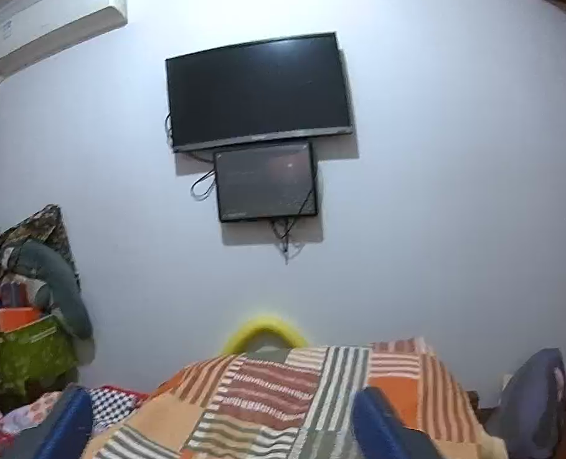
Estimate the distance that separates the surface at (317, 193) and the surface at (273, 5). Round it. 88 centimeters
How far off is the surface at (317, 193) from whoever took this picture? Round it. 153 centimeters
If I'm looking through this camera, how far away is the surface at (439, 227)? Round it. 148 centimeters
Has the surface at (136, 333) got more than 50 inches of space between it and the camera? Yes
